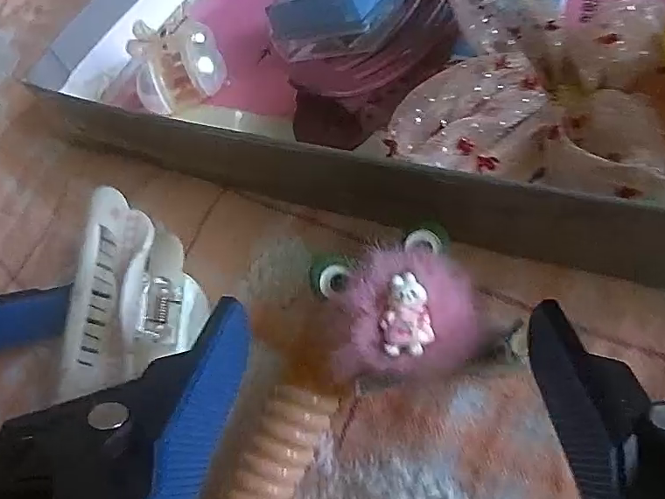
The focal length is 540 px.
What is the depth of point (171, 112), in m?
0.20
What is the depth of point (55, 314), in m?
0.16
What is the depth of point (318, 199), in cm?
16.0
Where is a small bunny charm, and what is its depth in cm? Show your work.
Pixel: (404, 326)
Opposite edges: (396, 274), (411, 356)
Apparent size = √((411 − 396)² + (356 − 274)²) = 83 px
True size ≈ 1.9 cm
Depth = focal length × true size ÷ apparent size = 540 × 1.9 ÷ 83 = 12.4 cm
